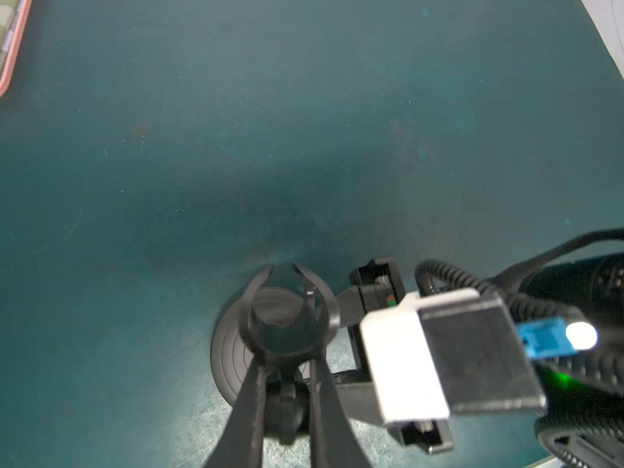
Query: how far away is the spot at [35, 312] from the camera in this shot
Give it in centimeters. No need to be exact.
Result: 22 cm or so.
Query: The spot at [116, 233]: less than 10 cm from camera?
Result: no
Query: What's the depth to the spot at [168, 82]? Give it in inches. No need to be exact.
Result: 11 in.
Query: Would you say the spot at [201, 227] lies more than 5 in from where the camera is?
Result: yes
